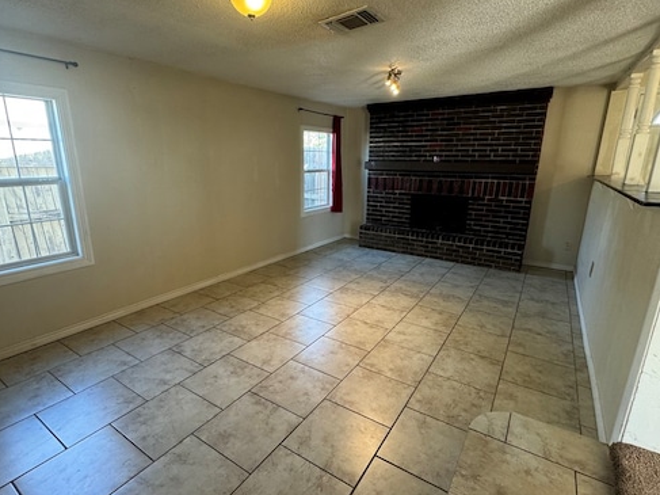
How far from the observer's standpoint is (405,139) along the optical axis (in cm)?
541

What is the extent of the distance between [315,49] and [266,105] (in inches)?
74.2

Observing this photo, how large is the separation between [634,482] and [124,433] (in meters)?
2.37

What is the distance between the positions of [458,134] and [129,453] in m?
5.15

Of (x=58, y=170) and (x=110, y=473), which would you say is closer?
(x=110, y=473)

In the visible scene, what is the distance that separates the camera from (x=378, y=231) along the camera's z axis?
5.63m

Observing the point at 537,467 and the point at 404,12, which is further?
the point at 404,12

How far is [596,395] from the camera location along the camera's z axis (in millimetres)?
2179

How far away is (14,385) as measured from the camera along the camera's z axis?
215cm

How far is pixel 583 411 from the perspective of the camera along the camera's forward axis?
6.93 ft

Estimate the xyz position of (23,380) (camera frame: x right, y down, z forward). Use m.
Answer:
(-2.11, 0.91, 2.21)

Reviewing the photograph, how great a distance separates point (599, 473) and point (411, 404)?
900 mm

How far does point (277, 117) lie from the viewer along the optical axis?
4.59 metres

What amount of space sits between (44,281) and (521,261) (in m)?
5.27

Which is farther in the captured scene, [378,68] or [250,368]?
[378,68]

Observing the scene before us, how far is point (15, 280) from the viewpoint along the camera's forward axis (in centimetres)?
244

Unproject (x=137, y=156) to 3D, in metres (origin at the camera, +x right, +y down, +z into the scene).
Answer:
(-1.83, -0.86, 3.09)

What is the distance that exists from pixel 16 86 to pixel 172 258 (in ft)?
6.18

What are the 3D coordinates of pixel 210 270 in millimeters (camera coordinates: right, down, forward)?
(-1477, 282, 4050)

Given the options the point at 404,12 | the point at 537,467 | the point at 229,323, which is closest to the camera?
the point at 537,467

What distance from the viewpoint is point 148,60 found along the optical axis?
2981 mm

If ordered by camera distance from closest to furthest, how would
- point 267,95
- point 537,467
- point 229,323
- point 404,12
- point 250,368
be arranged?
point 537,467 < point 404,12 < point 250,368 < point 229,323 < point 267,95

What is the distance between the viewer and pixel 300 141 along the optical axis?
506cm
